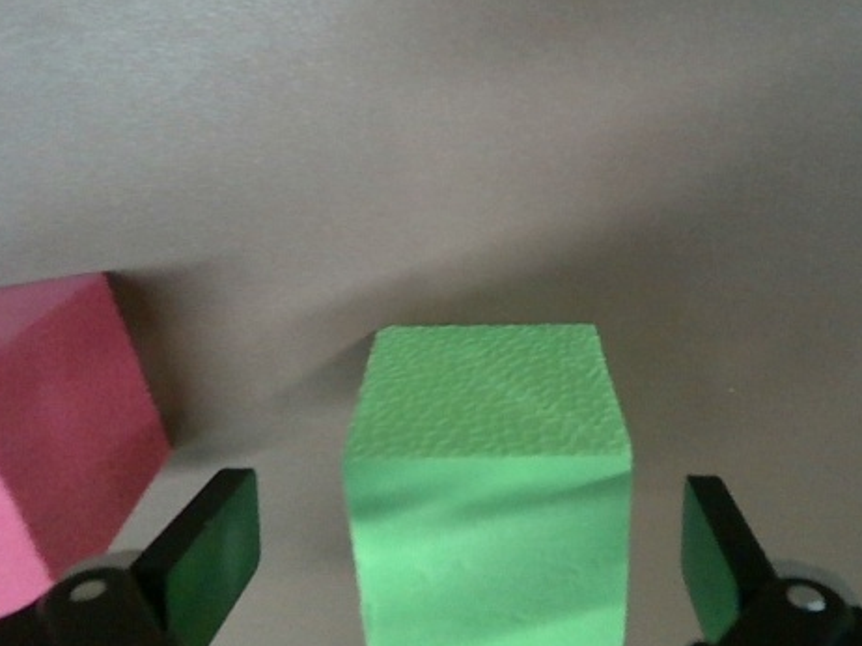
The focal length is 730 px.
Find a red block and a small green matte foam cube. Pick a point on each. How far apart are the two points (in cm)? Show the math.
Red block: at (40, 445), depth ~ 15.6 cm
Small green matte foam cube: at (487, 450), depth ~ 15.1 cm
Difference in the image plane ~ 9.8 cm
Depth difference = 15.6 - 15.1 = 0.5 cm
Distance = sqrt(difference in the image plane**2 + depth difference**2) = sqrt(9.8**2 + 0.5**2) = 9.8 cm
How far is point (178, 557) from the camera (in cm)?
11.6
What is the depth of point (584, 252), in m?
0.198
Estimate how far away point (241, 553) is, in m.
0.142
